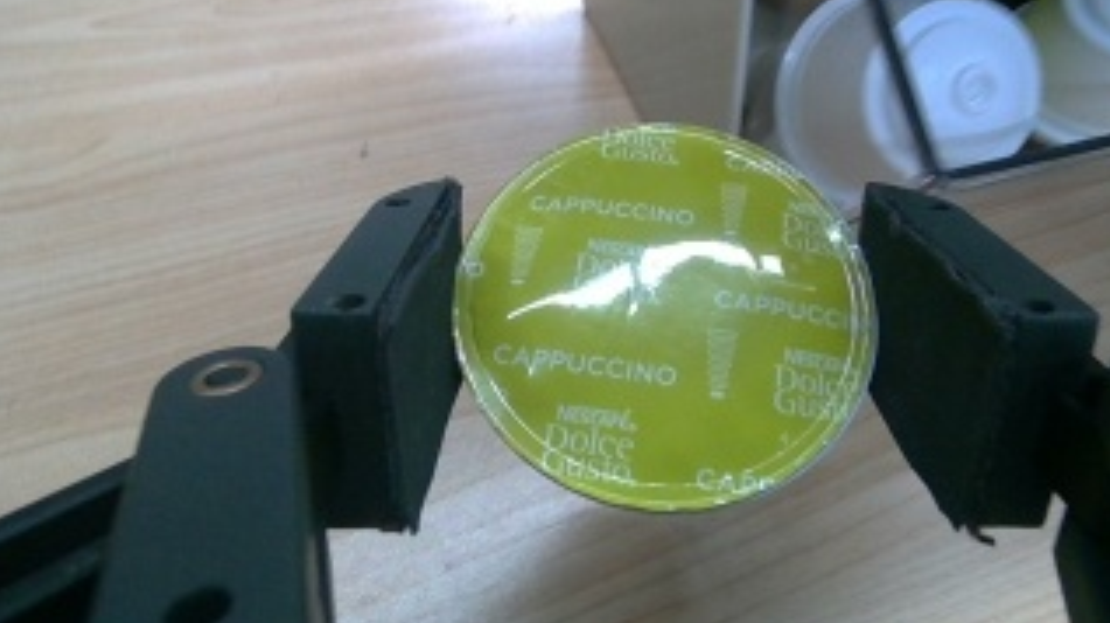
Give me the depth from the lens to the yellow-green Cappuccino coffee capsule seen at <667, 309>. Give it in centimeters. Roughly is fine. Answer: 9 cm
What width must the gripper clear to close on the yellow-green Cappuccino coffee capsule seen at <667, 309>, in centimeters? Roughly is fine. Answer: 5 cm
